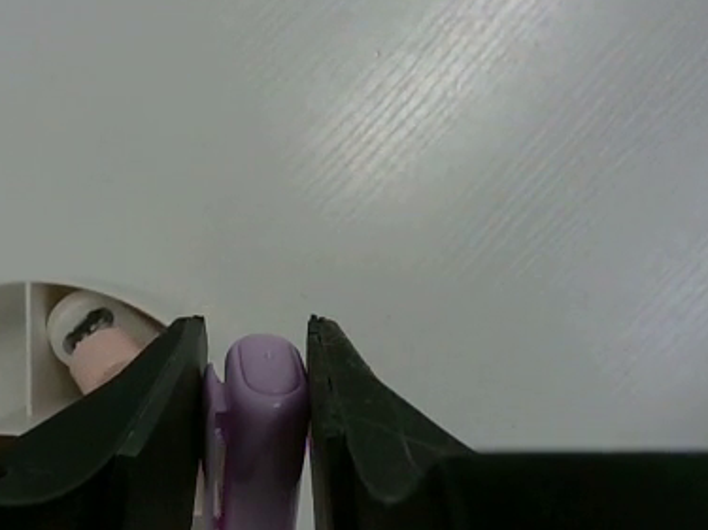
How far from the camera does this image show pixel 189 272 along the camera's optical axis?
321 millimetres

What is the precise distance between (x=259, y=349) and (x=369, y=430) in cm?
4.3

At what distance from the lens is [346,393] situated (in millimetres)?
104

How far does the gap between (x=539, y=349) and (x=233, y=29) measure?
197mm

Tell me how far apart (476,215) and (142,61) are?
16.4 cm

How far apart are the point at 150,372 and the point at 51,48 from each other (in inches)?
10.15

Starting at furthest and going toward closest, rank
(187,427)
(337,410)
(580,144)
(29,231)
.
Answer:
(580,144), (29,231), (187,427), (337,410)

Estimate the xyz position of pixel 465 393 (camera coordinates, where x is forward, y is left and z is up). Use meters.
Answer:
(0.330, -0.048, -0.056)

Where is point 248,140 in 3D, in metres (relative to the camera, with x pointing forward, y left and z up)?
(0.325, 0.047, 0.055)

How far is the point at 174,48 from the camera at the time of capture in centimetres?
32.3

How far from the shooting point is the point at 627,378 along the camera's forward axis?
337 millimetres

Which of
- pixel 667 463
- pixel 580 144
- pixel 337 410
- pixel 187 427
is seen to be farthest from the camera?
pixel 580 144

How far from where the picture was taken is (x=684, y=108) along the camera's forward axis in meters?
0.34

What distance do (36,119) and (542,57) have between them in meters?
0.23

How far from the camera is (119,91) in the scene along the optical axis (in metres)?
0.32

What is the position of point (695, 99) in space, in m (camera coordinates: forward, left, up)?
(0.344, -0.153, 0.075)

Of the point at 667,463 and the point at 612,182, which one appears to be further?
the point at 612,182

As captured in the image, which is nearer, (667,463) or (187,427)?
(667,463)

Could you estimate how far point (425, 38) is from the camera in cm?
33.3

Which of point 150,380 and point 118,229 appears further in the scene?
point 118,229

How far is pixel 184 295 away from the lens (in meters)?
0.32

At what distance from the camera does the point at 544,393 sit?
0.33 meters

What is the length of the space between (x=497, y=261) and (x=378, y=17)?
121mm
